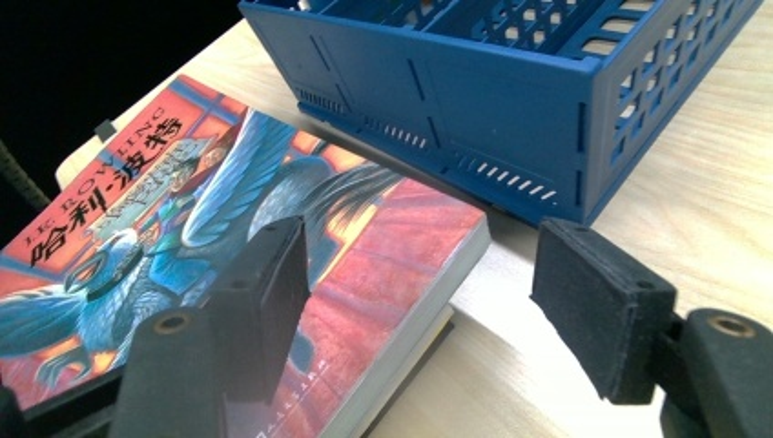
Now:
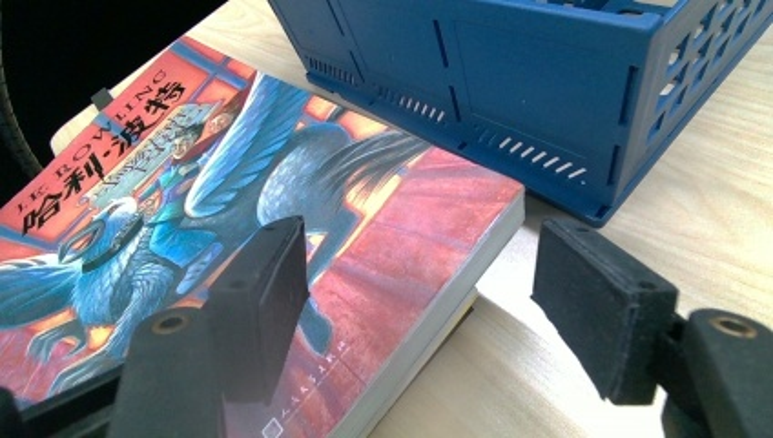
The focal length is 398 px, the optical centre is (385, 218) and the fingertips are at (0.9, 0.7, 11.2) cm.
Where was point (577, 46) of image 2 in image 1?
[533, 85]
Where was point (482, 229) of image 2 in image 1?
[447, 253]
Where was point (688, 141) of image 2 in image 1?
[653, 161]
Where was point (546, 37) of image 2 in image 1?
[506, 76]
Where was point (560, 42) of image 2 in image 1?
[519, 81]
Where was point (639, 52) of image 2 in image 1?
[584, 90]
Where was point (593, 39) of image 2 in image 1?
[546, 79]
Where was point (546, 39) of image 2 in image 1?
[506, 78]
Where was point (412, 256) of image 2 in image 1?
[386, 280]
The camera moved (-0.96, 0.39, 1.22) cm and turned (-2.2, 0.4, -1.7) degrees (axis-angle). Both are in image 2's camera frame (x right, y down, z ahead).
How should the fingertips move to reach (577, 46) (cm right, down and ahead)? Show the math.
In image 1: (533, 85)
Lens distortion: small
Without the rotation = (533, 85) rotated by (2.2, -0.4, 1.7) degrees = (536, 73)
Parallax in x = 536 - 577 = -41 px
Pixels from centre = 536 - 385 = 151 px
Depth = (focal length * move right - pixels from centre * move ahead) / parallax = (398 * (-0.96) - 151 * 1.22) / (-41) = (-382.08 - 184.22) / (-41) = -566.3 / (-41) = 13.8 cm
Right of the camera = (x - centre x) * depth / focal length = (577 - 385) * 13.8 / 398 = 6.7 cm
Down from the camera = (y - centre y) * depth / focal length = (46 - 218) * 13.8 / 398 = -6.0 cm
Offset = (right, down, depth) - fingertips = (6.7, -6.0, 13.8) - (0.9, 0.7, 11.2) = (5.8, -6.7, 2.6) cm
Between the fingers? no
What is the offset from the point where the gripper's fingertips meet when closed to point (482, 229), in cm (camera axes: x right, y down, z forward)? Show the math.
In image 1: (447, 253)
Lens distortion: small
Without the rotation = (447, 253) rotated by (2.2, -0.4, 1.7) degrees = (443, 239)
Parallax in x = 443 - 482 = -39 px
Pixels from centre = 443 - 385 = 58 px
Depth = (focal length * move right - pixels from centre * move ahead) / parallax = (398 * (-0.96) - 58 * 1.22) / (-39) = (-382.08 - 70.76) / (-39) = -452.84 / (-39) = 11.6 cm
Right of the camera = (x - centre x) * depth / focal length = (482 - 385) * 11.6 / 398 = 2.8 cm
Down from the camera = (y - centre y) * depth / focal length = (229 - 218) * 11.6 / 398 = 0.3 cm
Offset = (right, down, depth) - fingertips = (2.8, 0.3, 11.6) - (0.9, 0.7, 11.2) = (1.9, -0.4, 0.4) cm
Between the fingers? yes
